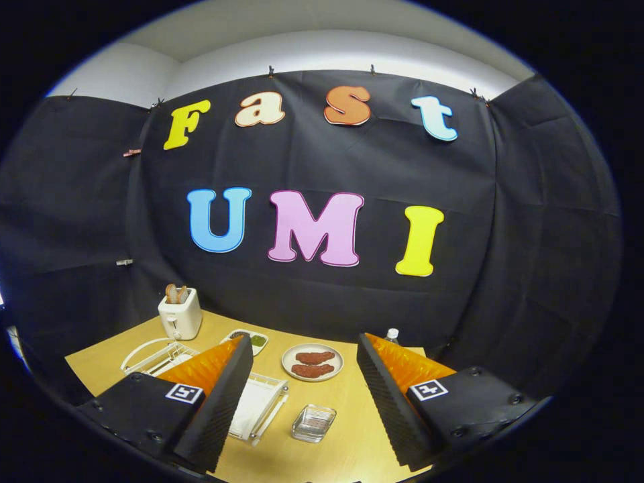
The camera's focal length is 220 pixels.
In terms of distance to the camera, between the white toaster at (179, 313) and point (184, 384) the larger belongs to the white toaster at (179, 313).
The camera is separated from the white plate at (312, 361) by 0.58 m.
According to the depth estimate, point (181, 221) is 0.86 m from the camera.
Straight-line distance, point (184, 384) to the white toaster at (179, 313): 0.69 m.
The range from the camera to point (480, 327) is 0.65 m.
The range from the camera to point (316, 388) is 0.47 m.
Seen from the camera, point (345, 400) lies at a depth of 0.42 m.
